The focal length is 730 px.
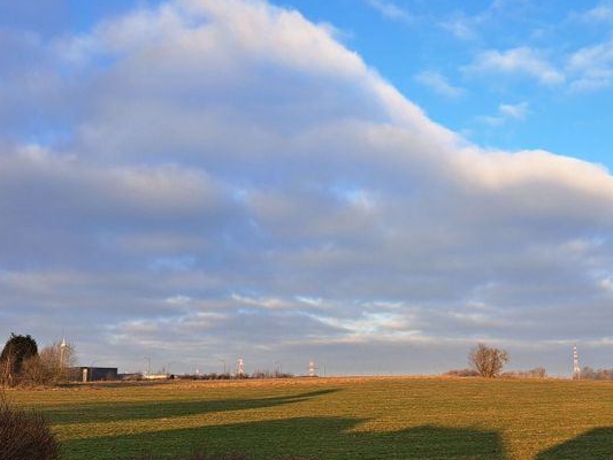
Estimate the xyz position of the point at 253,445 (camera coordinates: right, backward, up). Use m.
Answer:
(-2.50, -34.79, -10.24)

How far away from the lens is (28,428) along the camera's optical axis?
37.8 ft

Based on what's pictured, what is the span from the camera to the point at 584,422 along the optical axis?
47742 millimetres

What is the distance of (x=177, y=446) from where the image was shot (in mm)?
33276

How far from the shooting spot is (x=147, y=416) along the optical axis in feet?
179

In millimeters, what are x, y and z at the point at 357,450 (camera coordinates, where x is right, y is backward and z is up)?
(2236, -32082, -9703)

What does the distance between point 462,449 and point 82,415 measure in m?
34.1

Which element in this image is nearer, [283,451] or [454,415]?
[283,451]

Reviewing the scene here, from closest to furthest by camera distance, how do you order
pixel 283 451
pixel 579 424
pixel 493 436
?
pixel 283 451 < pixel 493 436 < pixel 579 424

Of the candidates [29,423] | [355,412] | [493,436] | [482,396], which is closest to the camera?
[29,423]

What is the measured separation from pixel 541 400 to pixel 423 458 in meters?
47.7

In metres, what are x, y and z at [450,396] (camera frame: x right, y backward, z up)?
(15.70, -79.14, -18.15)

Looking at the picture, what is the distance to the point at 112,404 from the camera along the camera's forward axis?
235 feet

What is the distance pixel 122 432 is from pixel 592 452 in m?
25.0

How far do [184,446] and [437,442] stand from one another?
1216 cm

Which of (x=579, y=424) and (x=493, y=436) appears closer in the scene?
(x=493, y=436)

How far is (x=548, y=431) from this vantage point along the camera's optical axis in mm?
41013

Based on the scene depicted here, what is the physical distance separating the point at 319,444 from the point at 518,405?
3618cm

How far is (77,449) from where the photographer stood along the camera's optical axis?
1278 inches

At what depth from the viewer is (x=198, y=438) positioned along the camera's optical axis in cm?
3789

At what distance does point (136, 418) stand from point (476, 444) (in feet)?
91.9

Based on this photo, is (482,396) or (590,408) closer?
(590,408)

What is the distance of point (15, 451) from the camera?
10.7 meters
